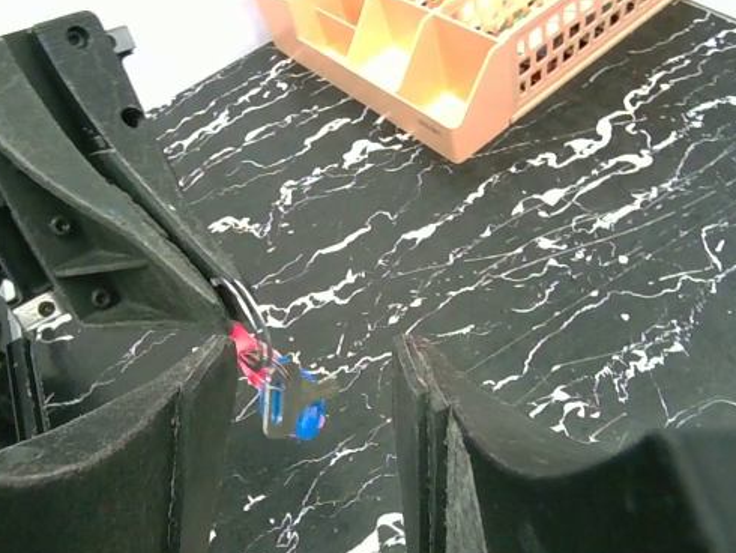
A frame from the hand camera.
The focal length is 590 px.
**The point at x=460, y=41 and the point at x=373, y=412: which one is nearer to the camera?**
the point at x=373, y=412

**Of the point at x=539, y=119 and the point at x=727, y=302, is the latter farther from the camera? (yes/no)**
no

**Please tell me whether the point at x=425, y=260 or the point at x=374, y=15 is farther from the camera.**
the point at x=374, y=15

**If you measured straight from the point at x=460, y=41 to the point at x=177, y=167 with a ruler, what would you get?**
approx. 319 millimeters

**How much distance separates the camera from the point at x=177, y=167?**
approx. 628 millimeters

